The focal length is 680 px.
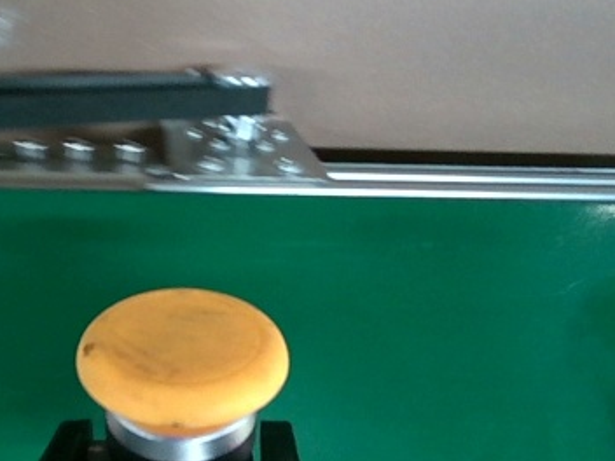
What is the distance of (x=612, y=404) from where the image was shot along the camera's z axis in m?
0.27

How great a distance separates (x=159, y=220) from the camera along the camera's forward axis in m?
0.20

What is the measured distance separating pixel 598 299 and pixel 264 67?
144mm

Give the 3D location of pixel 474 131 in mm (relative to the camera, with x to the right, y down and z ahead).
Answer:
(68, -41, 288)

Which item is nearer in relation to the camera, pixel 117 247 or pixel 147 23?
pixel 117 247

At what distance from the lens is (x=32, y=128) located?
189 mm

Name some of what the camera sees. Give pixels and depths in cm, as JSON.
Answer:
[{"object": "yellow-capped button", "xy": [182, 365], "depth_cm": 11.8}]

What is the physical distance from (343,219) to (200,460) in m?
0.11

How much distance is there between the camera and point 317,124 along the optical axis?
270 mm

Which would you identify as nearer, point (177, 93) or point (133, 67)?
point (177, 93)

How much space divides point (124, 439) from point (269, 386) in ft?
0.09

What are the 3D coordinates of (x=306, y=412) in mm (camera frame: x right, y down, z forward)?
(-1, 64, 241)

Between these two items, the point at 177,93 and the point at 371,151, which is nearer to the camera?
the point at 177,93

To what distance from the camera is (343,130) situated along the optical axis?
27.4 centimetres

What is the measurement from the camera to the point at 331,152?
0.28 metres

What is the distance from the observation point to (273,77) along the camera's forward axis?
25.8 cm

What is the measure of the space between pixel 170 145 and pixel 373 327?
91 mm

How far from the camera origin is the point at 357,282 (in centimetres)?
22.4
